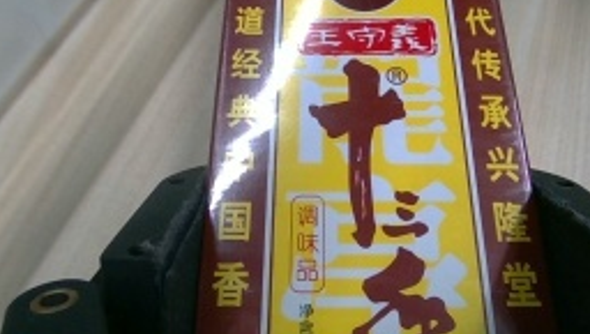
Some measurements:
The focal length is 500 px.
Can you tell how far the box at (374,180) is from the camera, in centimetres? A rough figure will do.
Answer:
about 8cm
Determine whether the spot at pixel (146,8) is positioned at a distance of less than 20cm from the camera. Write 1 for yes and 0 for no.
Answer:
1
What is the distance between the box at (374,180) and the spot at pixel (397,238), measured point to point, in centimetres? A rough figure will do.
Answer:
about 1cm
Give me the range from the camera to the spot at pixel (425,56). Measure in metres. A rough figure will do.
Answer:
about 0.09m
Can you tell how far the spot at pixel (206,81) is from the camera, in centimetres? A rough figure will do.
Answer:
about 13cm
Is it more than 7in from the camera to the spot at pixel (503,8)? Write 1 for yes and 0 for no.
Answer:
0
